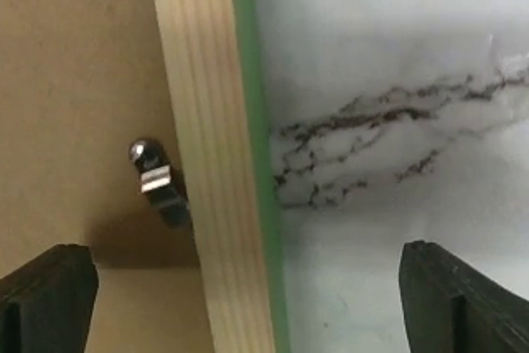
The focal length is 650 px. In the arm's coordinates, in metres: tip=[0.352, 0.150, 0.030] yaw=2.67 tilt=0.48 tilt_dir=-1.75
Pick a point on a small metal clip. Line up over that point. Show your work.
Small metal clip: at (163, 190)
Going straight down, the gripper lands at: (246, 259)
Gap right in the picture ≈ -0.020 m
Gap up in the picture ≈ 0.013 m
Picture right, in the arm's axes = (cos(yaw), sin(yaw)) = (cos(2.67), sin(2.67)) = (-0.891, 0.454)
Picture up, in the arm's axes = (-sin(yaw), cos(yaw)) = (-0.454, -0.891)
Move = gap right × picture right + gap up × picture up = -0.020 × (-0.891, 0.454) + 0.013 × (-0.454, -0.891) = (0.012, -0.021) m
New position = tip + move = (0.352, 0.150) + (0.012, -0.021) = (0.364, 0.129) m
Distance to move = √(0.012² + (-0.021)²) = 0.024 m
Lined up before the move (within 0.02 m)? 0.024 ≥ 0.02, so no
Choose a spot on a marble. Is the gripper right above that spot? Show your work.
Marble: at (526, 0)
Going straight down, the gripper lands at: (246, 259)
Gap right in the picture ≈ 0.056 m
Gap up in the picture ≈ 0.057 m
Picture right, in the arm's axes = (cos(yaw), sin(yaw)) = (cos(2.67), sin(2.67)) = (-0.891, 0.454)
Picture up, in the arm's axes = (-sin(yaw), cos(yaw)) = (-0.454, -0.891)
Move = gap right × picture right + gap up × picture up = 0.056 × (-0.891, 0.454) + 0.057 × (-0.454, -0.891) = (-0.076, -0.025) m
New position = tip + move = (0.352, 0.150) + (-0.076, -0.025) = (0.276, 0.125) m
Distance to move = √((-0.076)² + (-0.025)²) = 0.080 m
Lined up (within 0.02 m)? 0.080 ≥ 0.02, so no
